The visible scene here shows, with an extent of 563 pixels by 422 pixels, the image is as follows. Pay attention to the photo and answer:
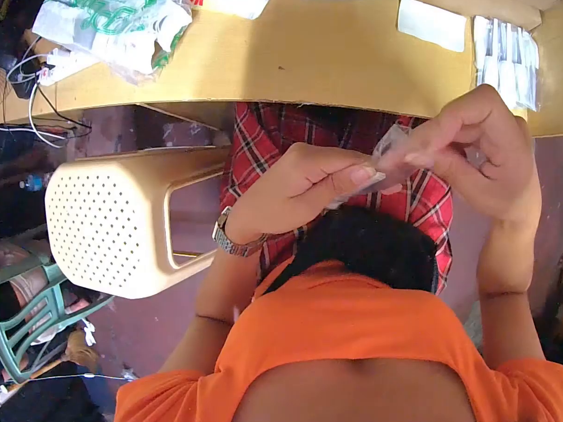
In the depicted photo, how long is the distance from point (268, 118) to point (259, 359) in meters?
0.447

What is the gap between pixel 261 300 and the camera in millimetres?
274

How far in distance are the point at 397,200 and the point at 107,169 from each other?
20.07 inches

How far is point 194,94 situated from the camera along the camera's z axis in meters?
0.447

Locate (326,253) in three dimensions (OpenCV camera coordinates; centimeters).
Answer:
(6.8, 6.6, 42.9)

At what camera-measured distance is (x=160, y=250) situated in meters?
0.485

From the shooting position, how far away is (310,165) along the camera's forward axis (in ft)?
0.671

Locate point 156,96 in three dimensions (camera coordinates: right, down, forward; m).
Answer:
(-0.230, -0.205, 0.454)

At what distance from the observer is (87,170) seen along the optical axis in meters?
0.452

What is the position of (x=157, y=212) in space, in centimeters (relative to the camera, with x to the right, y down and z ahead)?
(-21.7, 0.4, 46.9)

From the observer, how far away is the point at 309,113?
599mm

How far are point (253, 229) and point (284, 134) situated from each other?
1.174 feet

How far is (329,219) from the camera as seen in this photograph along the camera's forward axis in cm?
45.2

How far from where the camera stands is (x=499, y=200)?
0.445 ft

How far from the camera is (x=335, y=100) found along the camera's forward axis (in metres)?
0.418
